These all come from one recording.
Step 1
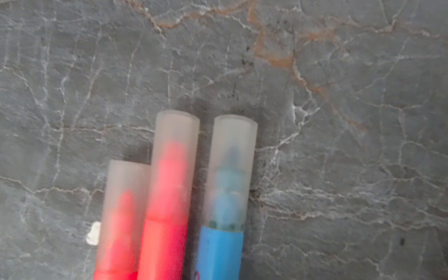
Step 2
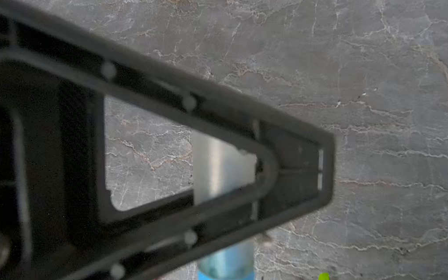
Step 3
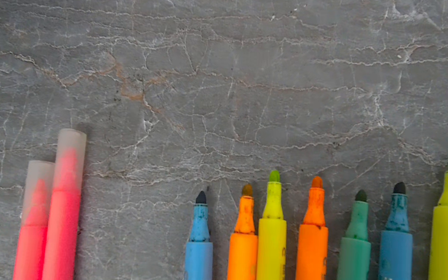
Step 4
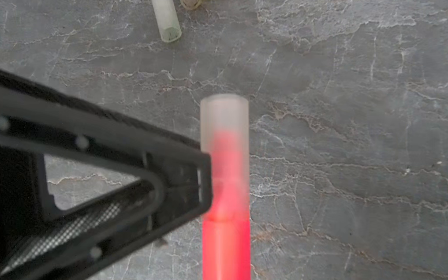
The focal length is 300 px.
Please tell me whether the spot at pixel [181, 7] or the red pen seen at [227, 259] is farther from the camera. spot at pixel [181, 7]
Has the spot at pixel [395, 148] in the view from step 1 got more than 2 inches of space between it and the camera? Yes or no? yes
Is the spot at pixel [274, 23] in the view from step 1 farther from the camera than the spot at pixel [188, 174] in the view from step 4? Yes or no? yes
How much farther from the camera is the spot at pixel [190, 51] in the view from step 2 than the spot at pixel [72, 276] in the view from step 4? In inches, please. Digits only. 7.6
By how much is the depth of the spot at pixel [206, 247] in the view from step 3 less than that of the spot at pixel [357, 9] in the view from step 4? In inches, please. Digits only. 1.5
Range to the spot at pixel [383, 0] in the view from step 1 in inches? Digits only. 4.5
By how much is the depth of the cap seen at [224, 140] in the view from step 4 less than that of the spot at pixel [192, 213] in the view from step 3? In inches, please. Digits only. 3.2
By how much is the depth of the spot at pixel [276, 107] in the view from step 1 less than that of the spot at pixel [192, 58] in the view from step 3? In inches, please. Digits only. 3.5
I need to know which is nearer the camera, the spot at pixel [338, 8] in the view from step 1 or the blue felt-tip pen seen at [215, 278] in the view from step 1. blue felt-tip pen seen at [215, 278] in the view from step 1
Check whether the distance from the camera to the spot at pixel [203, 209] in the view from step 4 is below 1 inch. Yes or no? no
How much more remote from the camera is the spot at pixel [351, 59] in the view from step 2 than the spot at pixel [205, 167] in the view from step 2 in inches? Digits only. 5.2
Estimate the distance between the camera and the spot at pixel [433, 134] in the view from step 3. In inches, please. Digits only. 7.0
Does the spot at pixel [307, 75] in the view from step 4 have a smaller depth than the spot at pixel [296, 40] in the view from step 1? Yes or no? no
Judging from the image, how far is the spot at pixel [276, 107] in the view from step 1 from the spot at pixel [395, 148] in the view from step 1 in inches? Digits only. 1.7
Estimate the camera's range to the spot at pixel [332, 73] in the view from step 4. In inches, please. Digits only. 7.4
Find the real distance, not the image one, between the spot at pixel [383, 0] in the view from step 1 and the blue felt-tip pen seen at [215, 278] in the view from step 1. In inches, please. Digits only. 4.3
